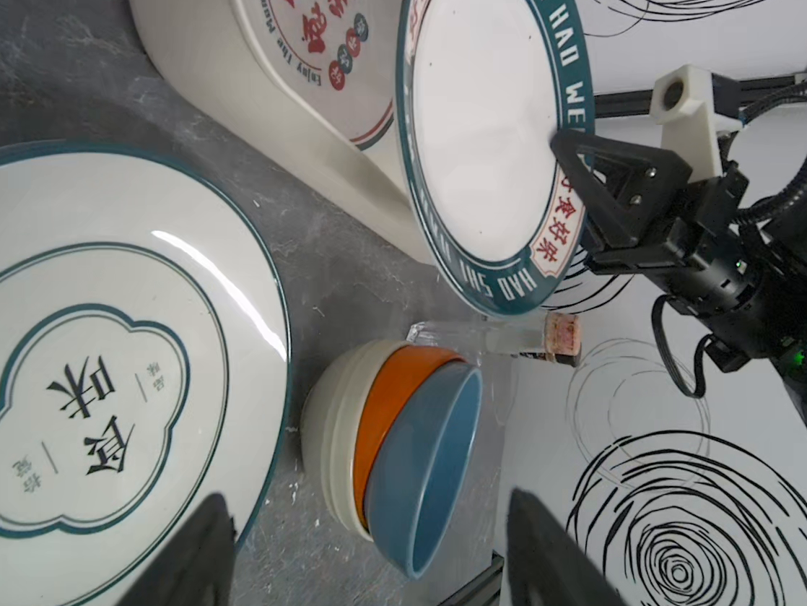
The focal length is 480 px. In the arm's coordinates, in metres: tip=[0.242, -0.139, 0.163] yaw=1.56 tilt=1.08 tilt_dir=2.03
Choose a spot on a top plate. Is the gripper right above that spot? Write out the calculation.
Top plate: at (495, 82)
Where the gripper would land: (6, 381)
Error right in the image ≈ 0.206 m
Error up in the image ≈ 0.124 m
Image right, in the arm's axes = (cos(yaw), sin(yaw)) = (cos(1.56), sin(1.56)) = (0.011, 1.000)
Image up, in the arm's axes = (-sin(yaw), cos(yaw)) = (-1.000, 0.011)
Move = error right × image right + error up × image up = 0.206 × (0.011, 1.000) + 0.124 × (-1.000, 0.011) = (-0.122, 0.207) m
New position = tip + move = (0.242, -0.139) + (-0.122, 0.207) = (0.120, 0.068) m
Distance to move = √((-0.122)² + 0.207²) = 0.240 m
Lined up (within 0.02 m)? 0.240 ≥ 0.02, so no
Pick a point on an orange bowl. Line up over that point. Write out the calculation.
Orange bowl: at (413, 362)
Where the gripper would land: (6, 381)
Error right in the image ≈ 0.179 m
Error up in the image ≈ -0.030 m (measured in the arm's xy plane; from this camera angle, the point appears above the landing spot)
Image right, in the arm's axes = (cos(yaw), sin(yaw)) = (cos(1.56), sin(1.56)) = (0.011, 1.000)
Image up, in the arm's axes = (-sin(yaw), cos(yaw)) = (-1.000, 0.011)
Move = error right × image right + error up × image up = 0.179 × (0.011, 1.000) + (-0.030) × (-1.000, 0.011) = (0.032, 0.179) m
New position = tip + move = (0.242, -0.139) + (0.032, 0.179) = (0.274, 0.040) m
Distance to move = √(0.032² + 0.179²) = 0.182 m
Lined up to begin with (within 0.02 m)? 0.182 ≥ 0.02, so no
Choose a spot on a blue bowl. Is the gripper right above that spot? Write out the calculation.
Blue bowl: at (423, 456)
Where the gripper would land: (6, 381)
Error right in the image ≈ 0.143 m
Error up in the image ≈ -0.062 m
Image right, in the arm's axes = (cos(yaw), sin(yaw)) = (cos(1.56), sin(1.56)) = (0.011, 1.000)
Image up, in the arm's axes = (-sin(yaw), cos(yaw)) = (-1.000, 0.011)
Move = error right × image right + error up × image up = 0.143 × (0.011, 1.000) + (-0.062) × (-1.000, 0.011) = (0.064, 0.142) m
New position = tip + move = (0.242, -0.139) + (0.064, 0.142) = (0.306, 0.003) m
Distance to move = √(0.064² + 0.142²) = 0.156 m
Lined up (within 0.02 m)? 0.156 ≥ 0.02, so no
